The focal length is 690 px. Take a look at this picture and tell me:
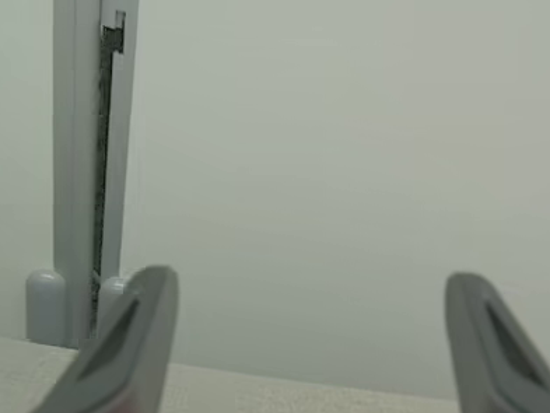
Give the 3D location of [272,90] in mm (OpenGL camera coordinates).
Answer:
(-2, 102, -615)

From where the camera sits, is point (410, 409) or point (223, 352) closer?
point (410, 409)

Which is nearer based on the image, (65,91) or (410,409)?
(410,409)

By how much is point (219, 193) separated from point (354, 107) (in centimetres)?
15.2

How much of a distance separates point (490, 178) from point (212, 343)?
334 mm

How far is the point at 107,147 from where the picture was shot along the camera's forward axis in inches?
26.03

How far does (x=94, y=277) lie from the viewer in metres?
0.719

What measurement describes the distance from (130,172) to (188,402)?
0.315 meters

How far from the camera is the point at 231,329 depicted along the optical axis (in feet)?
2.381

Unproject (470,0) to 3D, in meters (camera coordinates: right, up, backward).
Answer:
(0.161, 0.169, -0.568)

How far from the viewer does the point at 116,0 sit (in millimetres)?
593

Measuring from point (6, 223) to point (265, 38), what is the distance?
307 mm

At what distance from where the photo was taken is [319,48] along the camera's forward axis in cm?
59.5

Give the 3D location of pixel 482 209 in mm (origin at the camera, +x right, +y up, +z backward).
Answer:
(195, -2, -644)

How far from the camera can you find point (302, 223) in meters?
0.666

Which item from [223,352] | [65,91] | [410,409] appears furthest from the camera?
[223,352]

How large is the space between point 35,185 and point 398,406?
410 mm

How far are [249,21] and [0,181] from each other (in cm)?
27.8

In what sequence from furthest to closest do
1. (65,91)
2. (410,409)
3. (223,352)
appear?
(223,352)
(65,91)
(410,409)

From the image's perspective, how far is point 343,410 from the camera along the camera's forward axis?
40.6 centimetres

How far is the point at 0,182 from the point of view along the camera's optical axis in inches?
26.07

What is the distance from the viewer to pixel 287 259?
68.4 cm
